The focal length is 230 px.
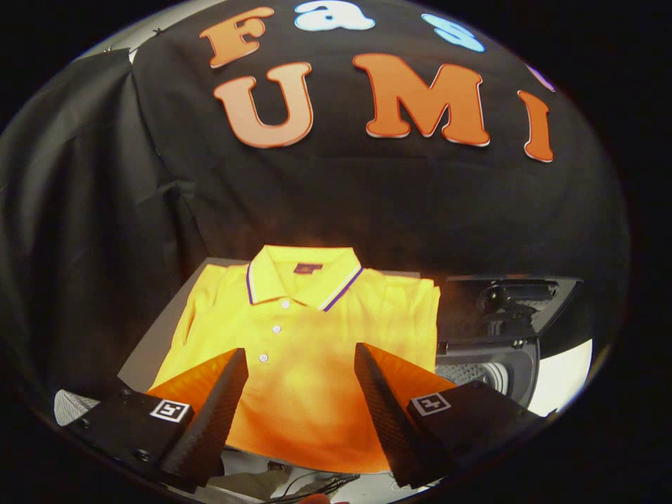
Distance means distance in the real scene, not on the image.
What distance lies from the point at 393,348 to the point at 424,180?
59.3 centimetres

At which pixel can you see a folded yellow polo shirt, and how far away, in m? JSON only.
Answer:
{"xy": [304, 329], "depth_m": 0.296}

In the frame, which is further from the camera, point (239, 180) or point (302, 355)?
point (239, 180)

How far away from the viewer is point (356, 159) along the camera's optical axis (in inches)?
25.22

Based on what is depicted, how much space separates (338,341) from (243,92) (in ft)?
2.71

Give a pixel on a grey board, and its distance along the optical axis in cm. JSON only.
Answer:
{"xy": [145, 353], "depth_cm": 25.1}

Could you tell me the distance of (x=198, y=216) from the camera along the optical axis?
0.84 m

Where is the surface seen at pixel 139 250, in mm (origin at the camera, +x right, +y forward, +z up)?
(-709, 593, 11)

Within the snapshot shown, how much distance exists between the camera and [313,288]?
0.35m

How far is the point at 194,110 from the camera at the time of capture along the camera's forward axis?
0.54 m

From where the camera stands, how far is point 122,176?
1.563 ft

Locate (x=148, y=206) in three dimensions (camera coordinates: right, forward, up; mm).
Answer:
(-696, 618, 209)

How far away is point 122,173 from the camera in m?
0.47

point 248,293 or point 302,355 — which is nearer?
point 302,355

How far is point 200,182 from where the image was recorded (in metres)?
0.75

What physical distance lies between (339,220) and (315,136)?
34.1 centimetres

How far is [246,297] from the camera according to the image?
0.36 m

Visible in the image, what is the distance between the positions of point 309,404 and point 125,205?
869mm

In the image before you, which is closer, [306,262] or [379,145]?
[306,262]

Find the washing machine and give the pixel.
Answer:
(491, 368)
